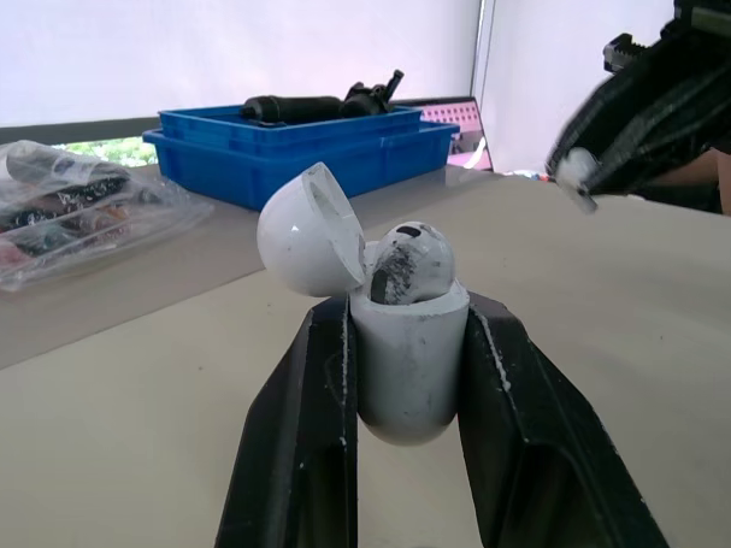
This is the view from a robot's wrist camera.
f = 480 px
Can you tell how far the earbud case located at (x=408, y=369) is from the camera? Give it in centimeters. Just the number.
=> 7.4
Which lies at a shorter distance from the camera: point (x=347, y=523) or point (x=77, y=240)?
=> point (x=347, y=523)
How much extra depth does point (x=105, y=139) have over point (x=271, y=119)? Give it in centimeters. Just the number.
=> 11.5
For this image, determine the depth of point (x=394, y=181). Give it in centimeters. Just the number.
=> 60.0
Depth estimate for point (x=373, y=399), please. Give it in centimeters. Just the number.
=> 7.9
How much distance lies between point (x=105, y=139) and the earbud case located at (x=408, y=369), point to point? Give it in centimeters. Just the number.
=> 77.0
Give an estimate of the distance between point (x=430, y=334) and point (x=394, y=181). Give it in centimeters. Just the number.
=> 54.2
